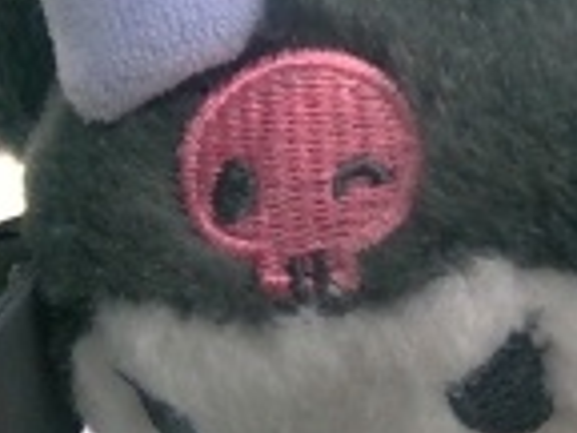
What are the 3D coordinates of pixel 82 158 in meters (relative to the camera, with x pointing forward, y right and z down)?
(0.077, -0.018, -0.005)

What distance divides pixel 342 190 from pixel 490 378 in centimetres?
2.0

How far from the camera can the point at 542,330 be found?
7.2 centimetres

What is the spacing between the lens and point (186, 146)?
0.243 ft

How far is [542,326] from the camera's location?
72 millimetres

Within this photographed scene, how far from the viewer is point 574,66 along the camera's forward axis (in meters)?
0.07

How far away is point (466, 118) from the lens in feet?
0.23

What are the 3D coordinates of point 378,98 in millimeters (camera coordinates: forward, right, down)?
(71, 7, -9)

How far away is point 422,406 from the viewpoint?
7.2 cm

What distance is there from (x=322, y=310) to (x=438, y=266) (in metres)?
0.01

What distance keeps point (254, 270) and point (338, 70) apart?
0.059 feet

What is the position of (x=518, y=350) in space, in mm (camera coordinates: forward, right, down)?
(72, 19, 11)

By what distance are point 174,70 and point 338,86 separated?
0.045 ft

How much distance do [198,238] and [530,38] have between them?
3.2 cm

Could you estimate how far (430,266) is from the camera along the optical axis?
0.07 metres

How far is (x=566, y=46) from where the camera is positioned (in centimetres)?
6.9

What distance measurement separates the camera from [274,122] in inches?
2.84
